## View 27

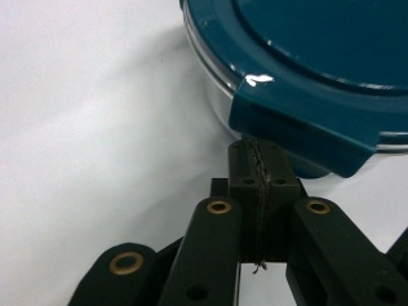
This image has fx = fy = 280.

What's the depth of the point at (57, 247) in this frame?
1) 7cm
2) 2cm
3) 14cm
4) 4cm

3

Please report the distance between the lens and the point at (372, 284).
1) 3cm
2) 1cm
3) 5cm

3

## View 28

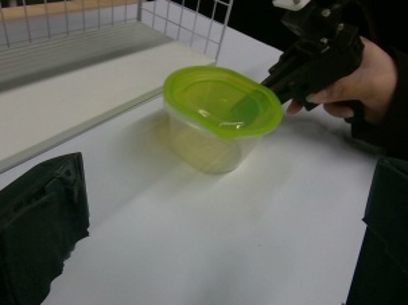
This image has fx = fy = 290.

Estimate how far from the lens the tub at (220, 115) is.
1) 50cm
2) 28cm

2

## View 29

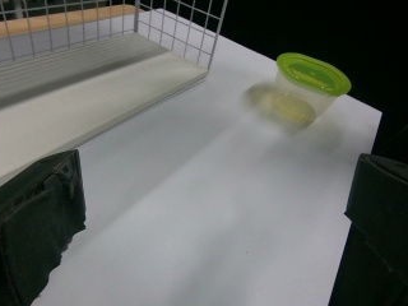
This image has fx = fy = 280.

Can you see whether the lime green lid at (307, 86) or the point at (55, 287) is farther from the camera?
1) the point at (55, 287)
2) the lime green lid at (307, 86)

2

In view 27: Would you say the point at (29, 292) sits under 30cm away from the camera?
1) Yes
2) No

1

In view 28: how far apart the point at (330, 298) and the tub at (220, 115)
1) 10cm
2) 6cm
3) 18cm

3

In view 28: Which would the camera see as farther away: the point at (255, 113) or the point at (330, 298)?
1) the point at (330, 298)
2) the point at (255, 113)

2

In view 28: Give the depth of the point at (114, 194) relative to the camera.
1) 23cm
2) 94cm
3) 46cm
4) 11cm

1

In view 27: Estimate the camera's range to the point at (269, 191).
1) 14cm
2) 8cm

2

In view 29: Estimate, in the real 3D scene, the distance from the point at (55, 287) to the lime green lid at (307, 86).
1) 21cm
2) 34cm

2

